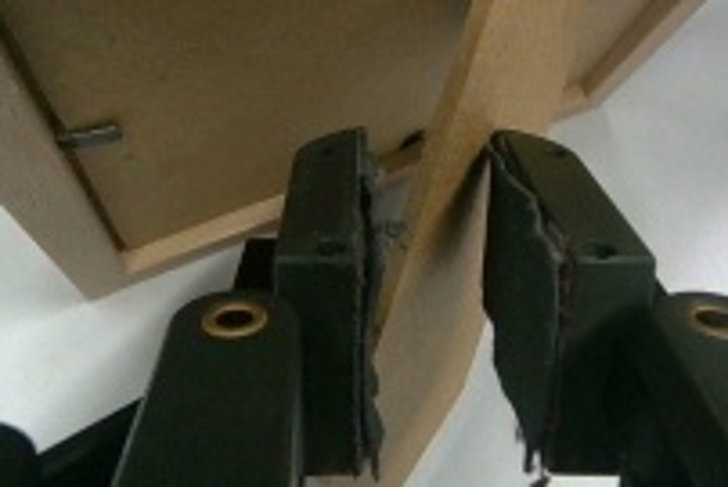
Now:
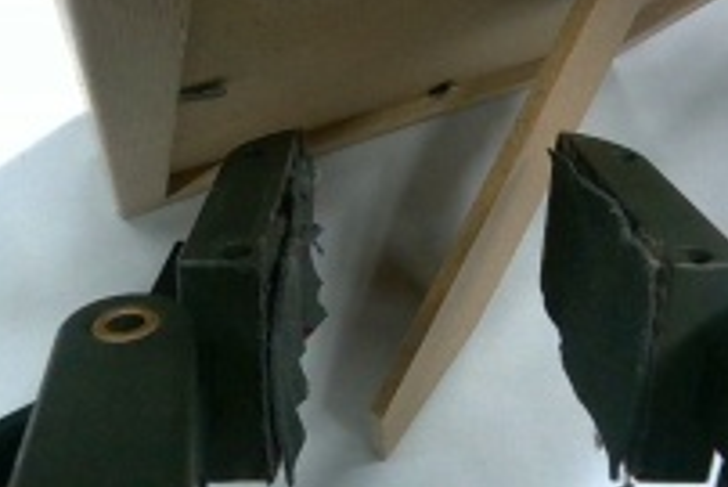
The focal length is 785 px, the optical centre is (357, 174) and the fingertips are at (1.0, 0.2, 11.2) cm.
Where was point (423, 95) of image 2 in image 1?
[396, 149]
